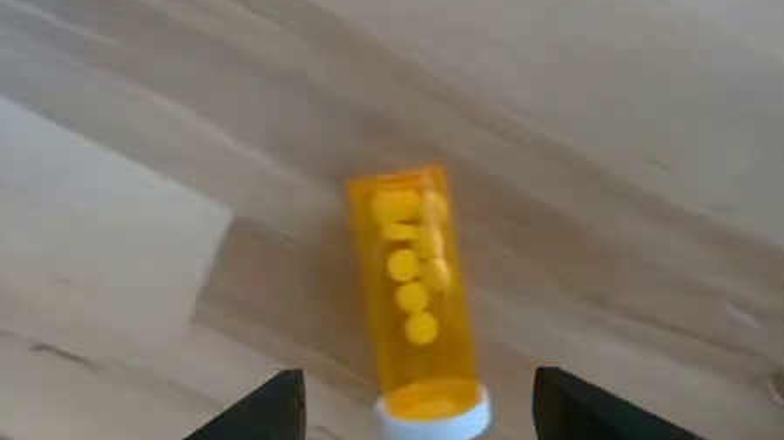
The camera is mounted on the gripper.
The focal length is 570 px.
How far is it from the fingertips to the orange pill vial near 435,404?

0.030 m, roughly.

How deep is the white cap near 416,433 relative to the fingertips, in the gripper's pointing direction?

Approximately 0.020 m.

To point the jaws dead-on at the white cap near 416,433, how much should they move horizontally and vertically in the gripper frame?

Go 0.001 m left and 0.024 m down.

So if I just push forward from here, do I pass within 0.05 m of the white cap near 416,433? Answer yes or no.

yes

